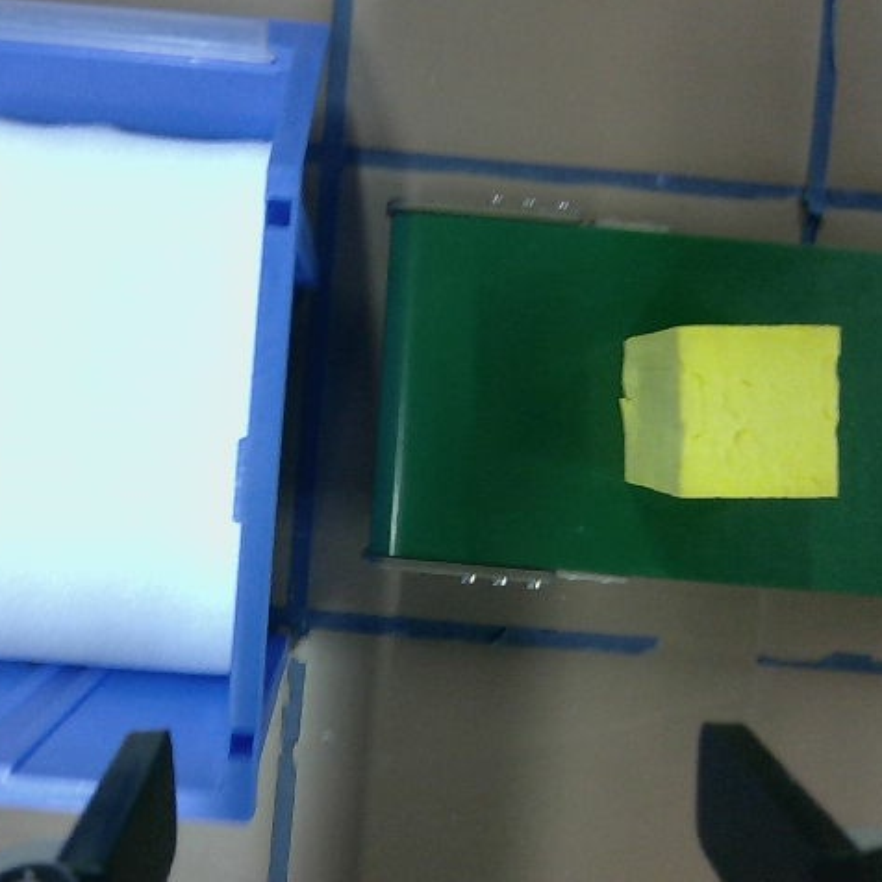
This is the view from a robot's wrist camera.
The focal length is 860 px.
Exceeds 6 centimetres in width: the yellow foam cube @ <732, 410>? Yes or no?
Yes.

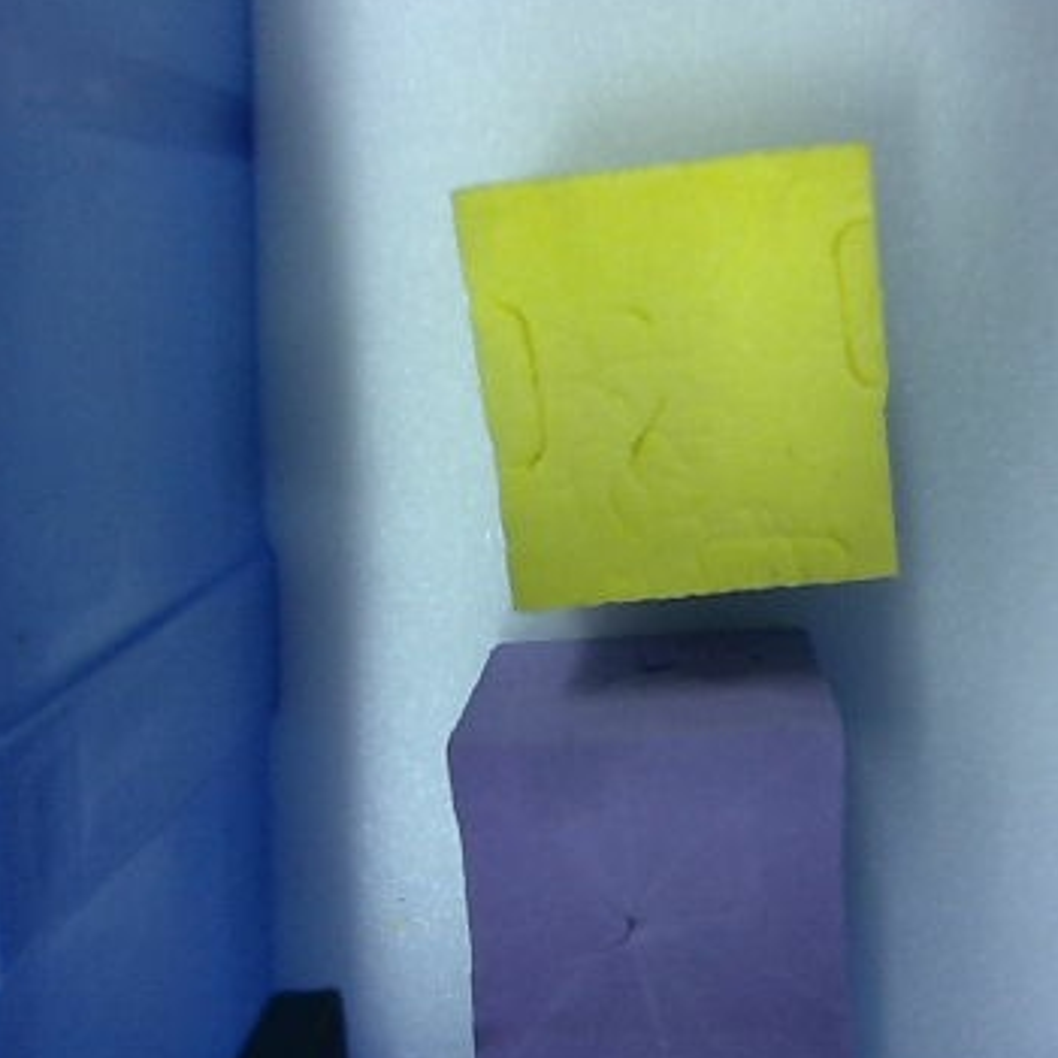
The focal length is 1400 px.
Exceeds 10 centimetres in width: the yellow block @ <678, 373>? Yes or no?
No.

